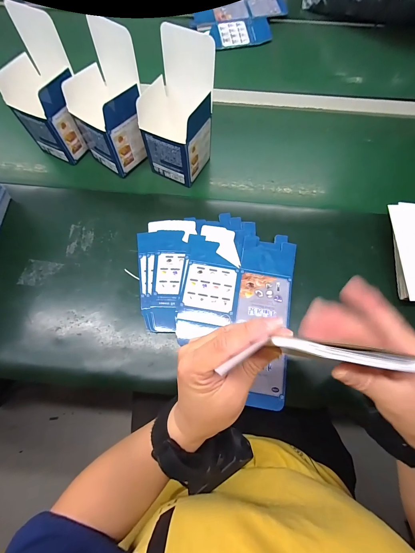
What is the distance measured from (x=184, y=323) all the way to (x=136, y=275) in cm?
11.2

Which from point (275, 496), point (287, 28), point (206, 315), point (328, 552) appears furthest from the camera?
point (287, 28)

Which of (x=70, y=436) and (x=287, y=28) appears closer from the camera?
(x=287, y=28)

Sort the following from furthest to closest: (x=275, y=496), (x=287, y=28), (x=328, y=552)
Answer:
1. (x=287, y=28)
2. (x=275, y=496)
3. (x=328, y=552)

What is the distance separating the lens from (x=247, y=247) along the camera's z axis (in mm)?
397

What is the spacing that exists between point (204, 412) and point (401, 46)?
91.8 centimetres

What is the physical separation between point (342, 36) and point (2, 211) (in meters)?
0.845

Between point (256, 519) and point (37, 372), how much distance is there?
322 mm

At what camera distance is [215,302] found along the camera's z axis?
1.211ft

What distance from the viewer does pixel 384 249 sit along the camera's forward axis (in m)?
0.412

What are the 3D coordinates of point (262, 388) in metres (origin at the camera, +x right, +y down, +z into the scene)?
(0.072, 0.148, 0.333)

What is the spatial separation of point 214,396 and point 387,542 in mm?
165

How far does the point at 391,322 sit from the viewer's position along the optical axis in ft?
0.614

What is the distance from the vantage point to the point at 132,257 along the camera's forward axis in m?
0.405

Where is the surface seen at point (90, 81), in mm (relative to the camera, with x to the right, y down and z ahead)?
(-181, -304, 392)

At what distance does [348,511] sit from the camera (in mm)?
211

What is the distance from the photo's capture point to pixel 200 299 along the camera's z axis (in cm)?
36.9

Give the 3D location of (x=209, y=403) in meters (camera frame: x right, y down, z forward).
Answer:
(0.001, 0.098, 0.194)

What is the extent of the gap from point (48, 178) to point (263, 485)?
1.858ft

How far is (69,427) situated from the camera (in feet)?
3.173

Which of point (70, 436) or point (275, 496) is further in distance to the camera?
point (70, 436)

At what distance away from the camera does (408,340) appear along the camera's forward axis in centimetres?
18.6

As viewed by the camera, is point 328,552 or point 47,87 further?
point 47,87
